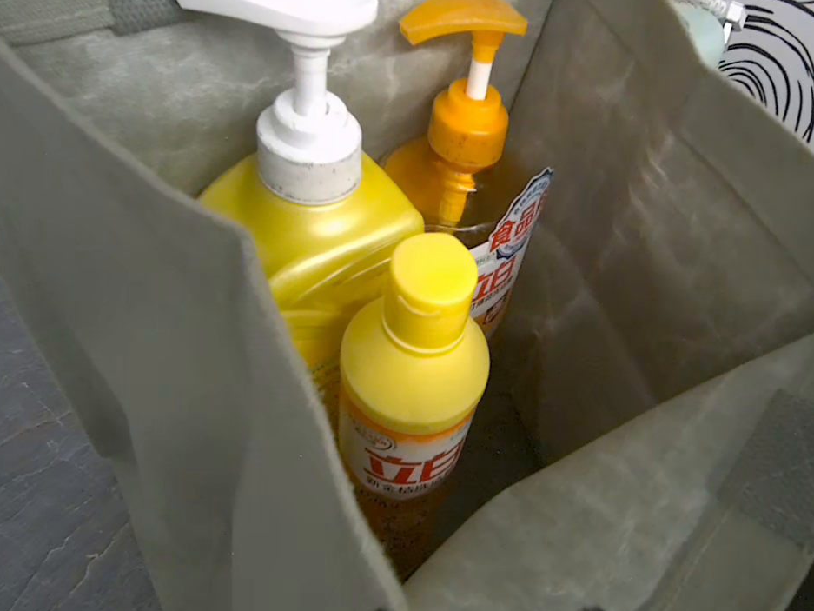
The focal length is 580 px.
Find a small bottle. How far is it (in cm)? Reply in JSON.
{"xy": [413, 349], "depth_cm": 19.1}
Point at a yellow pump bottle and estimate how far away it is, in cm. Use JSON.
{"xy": [327, 215], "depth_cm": 20.8}
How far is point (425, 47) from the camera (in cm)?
24.6
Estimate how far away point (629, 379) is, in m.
0.293
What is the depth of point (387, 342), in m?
0.193
